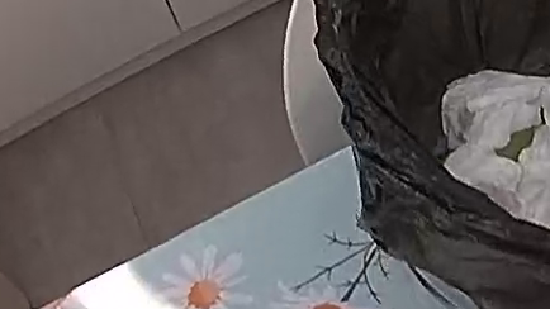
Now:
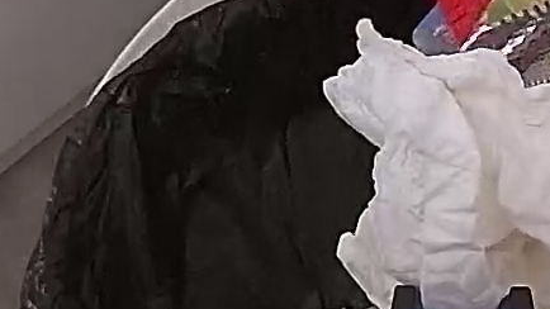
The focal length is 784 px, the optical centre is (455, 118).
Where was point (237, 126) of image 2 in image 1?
out of view
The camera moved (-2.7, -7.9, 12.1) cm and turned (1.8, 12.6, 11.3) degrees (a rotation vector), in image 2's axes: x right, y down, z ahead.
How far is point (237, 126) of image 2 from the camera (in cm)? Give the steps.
In image 1: out of view, so can't triangulate
Depth by eye ≈ 24.1 cm
